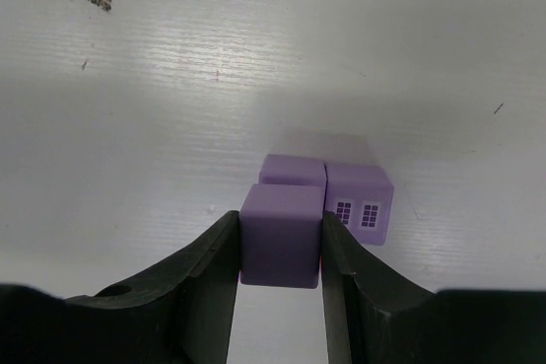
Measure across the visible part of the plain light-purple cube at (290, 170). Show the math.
True size: about 2.9 cm
Edge pixels: (262, 168), (325, 173)
Apparent size = sqrt((325 - 262)^2 + (173 - 168)^2) = 63 px
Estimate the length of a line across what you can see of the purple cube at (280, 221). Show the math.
True size: about 3.7 cm
Edge pixels: (276, 285), (283, 186)
Apparent size = sqrt((283 - 276)^2 + (285 - 186)^2) = 99 px
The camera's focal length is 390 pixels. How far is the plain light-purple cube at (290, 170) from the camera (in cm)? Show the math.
Depth = focal length * true size / apparent size = 390 * 2.9 / 63 = 18.0 cm
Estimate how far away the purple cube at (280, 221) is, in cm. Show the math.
Depth = focal length * true size / apparent size = 390 * 3.7 / 99 = 14.6 cm
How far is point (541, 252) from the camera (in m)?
0.209
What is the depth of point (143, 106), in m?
0.192
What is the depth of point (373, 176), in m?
0.182
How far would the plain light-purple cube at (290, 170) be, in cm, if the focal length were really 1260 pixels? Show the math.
Depth = focal length * true size / apparent size = 1260 * 2.9 / 63 = 58.0 cm
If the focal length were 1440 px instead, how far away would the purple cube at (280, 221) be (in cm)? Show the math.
Depth = focal length * true size / apparent size = 1440 * 3.7 / 99 = 53.8 cm
